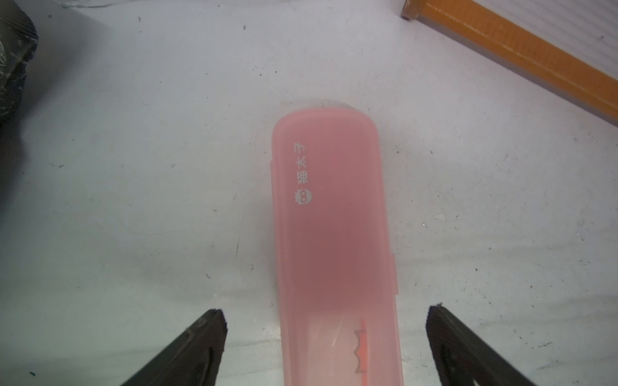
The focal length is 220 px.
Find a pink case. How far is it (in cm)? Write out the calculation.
Location: (335, 260)
Opposite edges: (277, 252), (388, 245)
Size in the image = √((388 - 277)² + (252 - 245)²) = 111 px
True size ≈ 7.9 cm
Depth = focal length · true size / size in the image = 220 · 7.9 / 111 = 15.7 cm
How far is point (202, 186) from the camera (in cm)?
14.6
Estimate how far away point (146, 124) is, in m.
0.145
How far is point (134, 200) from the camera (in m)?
0.141
